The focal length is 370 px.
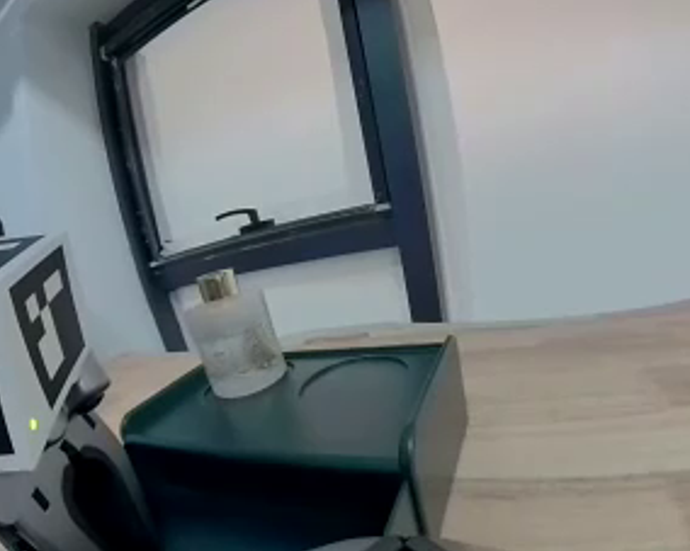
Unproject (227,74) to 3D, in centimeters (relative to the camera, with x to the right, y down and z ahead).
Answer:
(-32.3, -54.4, 97.0)

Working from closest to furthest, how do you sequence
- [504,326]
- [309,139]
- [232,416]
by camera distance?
1. [232,416]
2. [504,326]
3. [309,139]

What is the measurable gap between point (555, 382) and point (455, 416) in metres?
0.137

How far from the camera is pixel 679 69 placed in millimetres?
562

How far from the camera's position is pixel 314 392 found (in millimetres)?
259

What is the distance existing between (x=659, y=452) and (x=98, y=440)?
35.9 cm

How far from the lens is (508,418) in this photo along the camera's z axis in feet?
0.870

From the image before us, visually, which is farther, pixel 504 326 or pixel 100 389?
pixel 504 326

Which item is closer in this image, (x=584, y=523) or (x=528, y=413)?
(x=584, y=523)

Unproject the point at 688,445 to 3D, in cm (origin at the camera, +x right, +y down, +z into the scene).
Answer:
(23.6, 10.9, 16.7)

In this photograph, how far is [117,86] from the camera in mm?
1063

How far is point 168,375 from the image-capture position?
60.6cm

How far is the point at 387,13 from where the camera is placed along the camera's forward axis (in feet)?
2.341

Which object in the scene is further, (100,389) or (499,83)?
(499,83)

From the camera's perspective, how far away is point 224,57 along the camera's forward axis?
0.961 m

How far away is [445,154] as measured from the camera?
0.807 metres

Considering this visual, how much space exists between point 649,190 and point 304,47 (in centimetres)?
85.8

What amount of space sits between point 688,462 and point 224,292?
35.8 cm

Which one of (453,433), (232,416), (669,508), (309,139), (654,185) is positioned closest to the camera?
(669,508)

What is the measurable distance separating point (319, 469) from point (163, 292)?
3.844 feet

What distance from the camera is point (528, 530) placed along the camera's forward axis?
155 mm

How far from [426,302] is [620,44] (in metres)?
0.713

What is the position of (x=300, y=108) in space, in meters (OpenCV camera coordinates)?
(-0.117, -0.415, 0.914)
